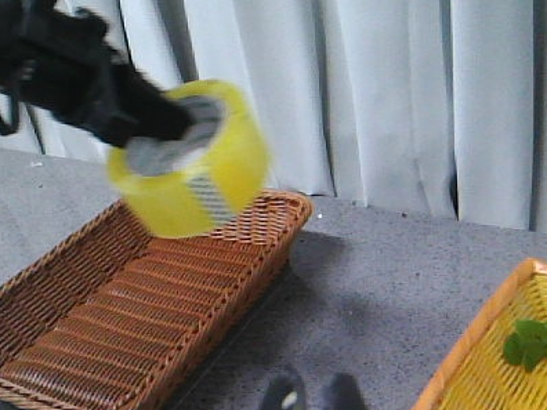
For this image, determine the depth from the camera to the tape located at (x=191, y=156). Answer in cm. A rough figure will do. ~44 centimetres
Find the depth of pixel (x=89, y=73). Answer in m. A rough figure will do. ~0.44 metres
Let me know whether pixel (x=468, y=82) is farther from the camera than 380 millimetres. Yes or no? Yes
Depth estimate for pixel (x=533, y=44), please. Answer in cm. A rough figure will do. ~65 centimetres
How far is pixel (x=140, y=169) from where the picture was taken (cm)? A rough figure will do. ~45 centimetres
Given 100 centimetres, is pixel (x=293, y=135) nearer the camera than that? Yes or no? Yes
